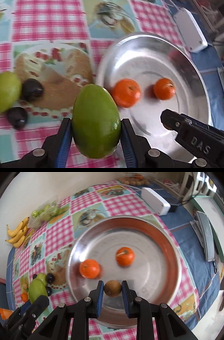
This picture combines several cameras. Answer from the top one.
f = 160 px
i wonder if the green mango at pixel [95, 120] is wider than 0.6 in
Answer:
yes
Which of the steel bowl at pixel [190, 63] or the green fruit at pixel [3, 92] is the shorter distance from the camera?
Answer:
Going with the green fruit.
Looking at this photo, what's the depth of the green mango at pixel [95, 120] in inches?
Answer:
It's roughly 4 in from the lens.
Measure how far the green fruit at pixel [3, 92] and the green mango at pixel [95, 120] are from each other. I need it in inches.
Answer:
Straight line: 4 in.
